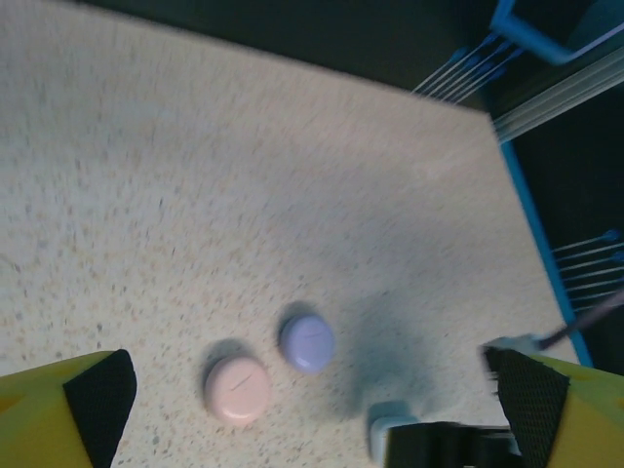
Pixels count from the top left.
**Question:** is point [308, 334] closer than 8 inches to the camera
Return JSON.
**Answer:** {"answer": false}

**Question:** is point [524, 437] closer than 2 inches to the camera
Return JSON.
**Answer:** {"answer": false}

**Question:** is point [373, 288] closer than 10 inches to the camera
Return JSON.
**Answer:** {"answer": false}

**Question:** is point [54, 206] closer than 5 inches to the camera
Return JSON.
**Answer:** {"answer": false}

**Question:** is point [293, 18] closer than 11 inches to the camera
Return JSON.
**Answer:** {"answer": false}

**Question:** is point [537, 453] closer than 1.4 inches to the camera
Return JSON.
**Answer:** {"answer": false}

